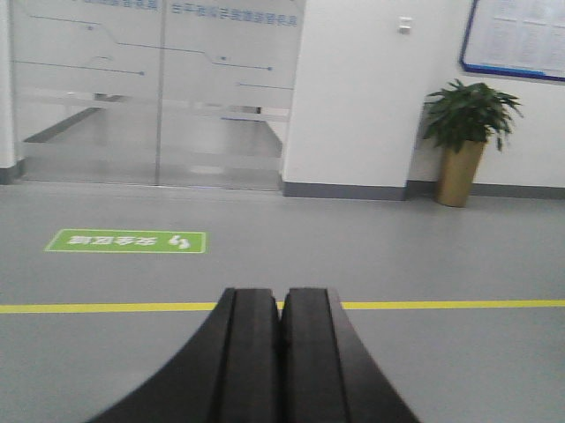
I need to know: is the blue-framed notice board at <516, 40> over 2 meters from the camera?
(A) Yes
(B) No
-> A
I'm trying to figure out if the spot at pixel <366, 208> or the spot at pixel <440, 397> is closer to the camera. Which?
(A) the spot at pixel <366, 208>
(B) the spot at pixel <440, 397>
-> B
Give an estimate of the distance between the blue-framed notice board at <516, 40> and the spot at pixel <534, 131>.
(A) 0.8 meters
(B) 1.7 meters
-> A
